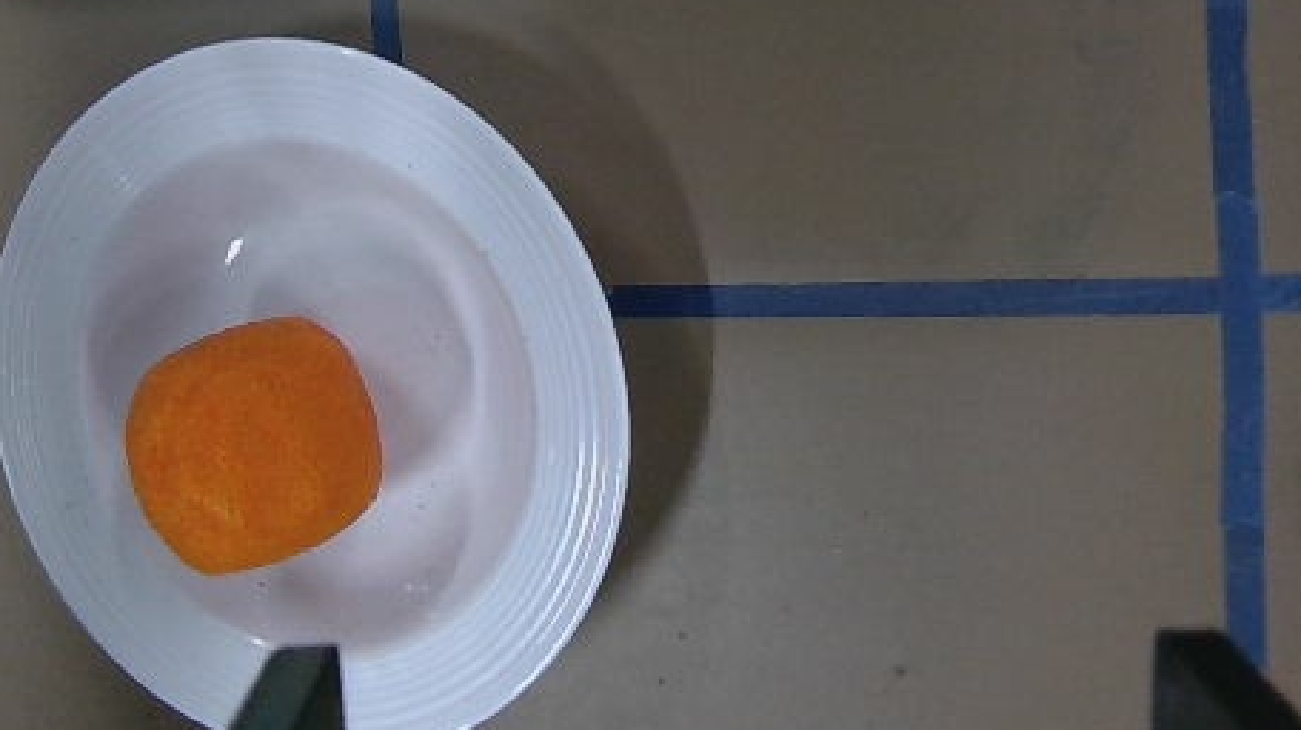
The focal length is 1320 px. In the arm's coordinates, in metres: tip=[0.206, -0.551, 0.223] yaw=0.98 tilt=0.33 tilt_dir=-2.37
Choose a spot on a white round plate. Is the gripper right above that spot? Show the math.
White round plate: at (258, 178)
Spot straight below the gripper: (941, 372)
Gap right in the picture ~ -0.208 m
Gap up in the picture ~ 0.058 m
Picture right, in the arm's axes = (cos(yaw), sin(yaw)) = (cos(0.98), sin(0.98)) = (0.557, 0.830)
Picture up, in the arm's axes = (-sin(yaw), cos(yaw)) = (-0.830, 0.557)
Move = gap right * picture right + gap up * picture up = -0.208 * (0.557, 0.830) + 0.058 * (-0.830, 0.557) = (-0.164, -0.140) m
Goal = tip + move = (0.206, -0.551) + (-0.164, -0.140) = (0.042, -0.691) m
Distance to move = sqrt((-0.164)**2 + (-0.140)**2) = 0.216 m
Lined up (within 0.02 m)? 0.216 >= 0.02, so no
